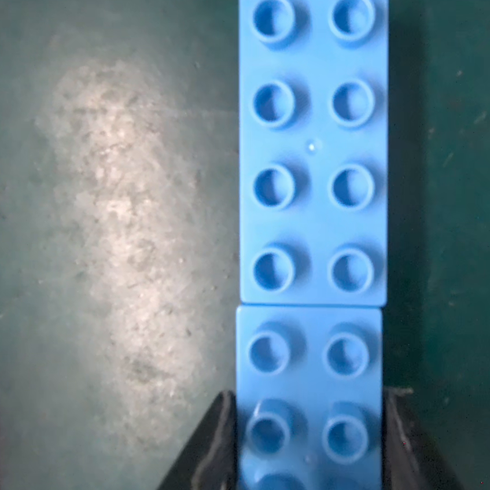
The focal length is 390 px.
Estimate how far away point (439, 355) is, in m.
0.106
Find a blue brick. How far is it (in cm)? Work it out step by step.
Location: (314, 35)
Endpoints: (240, 145), (387, 145)
Size in pixels = 387 - 240 = 147 px
Physical size ≈ 3.3 cm
Distance = focal length × physical size / size in pixels = 390 × 3.3 / 147 = 8.8 cm
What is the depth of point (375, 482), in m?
0.085
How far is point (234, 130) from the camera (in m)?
0.109
